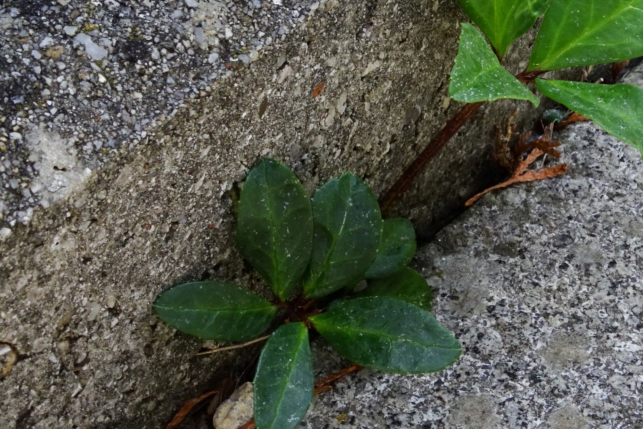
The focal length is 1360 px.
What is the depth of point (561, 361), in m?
0.398
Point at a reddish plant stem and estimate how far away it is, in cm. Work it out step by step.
Position in the image: (427, 156)
Opposite edges: (381, 208), (475, 102)
Size in the image = sqrt((475 - 381)^2 + (208 - 102)^2) = 142 px
Actual size ≈ 4.3 cm
Depth = focal length * actual size / size in the image = 1360 * 4.3 / 142 = 41.2 cm
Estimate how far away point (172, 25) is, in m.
0.348
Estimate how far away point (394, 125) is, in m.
0.412
